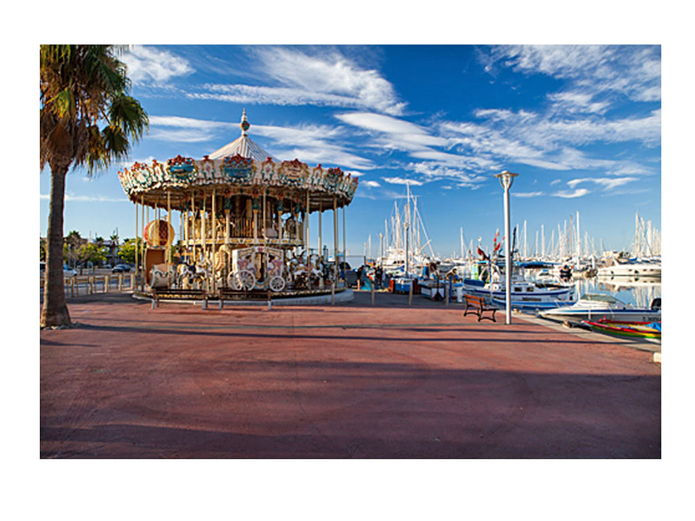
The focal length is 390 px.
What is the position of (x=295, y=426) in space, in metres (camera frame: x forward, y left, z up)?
(3.96, 0.52, -1.66)

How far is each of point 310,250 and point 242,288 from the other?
4.16m

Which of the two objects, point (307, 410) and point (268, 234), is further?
point (268, 234)

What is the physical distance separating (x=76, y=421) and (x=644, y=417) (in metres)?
6.06

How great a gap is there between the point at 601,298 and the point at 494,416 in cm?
1702

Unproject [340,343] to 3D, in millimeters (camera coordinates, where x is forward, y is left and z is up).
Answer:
(7836, 141, -1653)

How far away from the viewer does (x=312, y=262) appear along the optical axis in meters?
19.1

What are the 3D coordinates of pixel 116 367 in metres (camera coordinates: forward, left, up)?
(6.14, 3.56, -1.64)

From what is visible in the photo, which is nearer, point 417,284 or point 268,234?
point 268,234

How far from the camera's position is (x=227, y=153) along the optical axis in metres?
19.4

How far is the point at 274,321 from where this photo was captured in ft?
35.3

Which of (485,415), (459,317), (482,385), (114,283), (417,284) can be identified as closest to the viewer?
(485,415)

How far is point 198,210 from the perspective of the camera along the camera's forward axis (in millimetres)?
20254

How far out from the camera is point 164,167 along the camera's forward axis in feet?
55.1

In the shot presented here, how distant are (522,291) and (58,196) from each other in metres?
24.5

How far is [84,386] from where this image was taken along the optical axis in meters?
5.21

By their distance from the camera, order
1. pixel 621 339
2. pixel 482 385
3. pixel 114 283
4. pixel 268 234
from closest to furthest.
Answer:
1. pixel 482 385
2. pixel 621 339
3. pixel 268 234
4. pixel 114 283

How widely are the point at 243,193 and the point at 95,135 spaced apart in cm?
794

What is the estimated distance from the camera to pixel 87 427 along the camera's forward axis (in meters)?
3.99

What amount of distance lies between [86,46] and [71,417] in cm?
794

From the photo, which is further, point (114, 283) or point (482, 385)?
point (114, 283)

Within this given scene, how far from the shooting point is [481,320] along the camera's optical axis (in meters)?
11.1

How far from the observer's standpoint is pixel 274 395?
486 centimetres
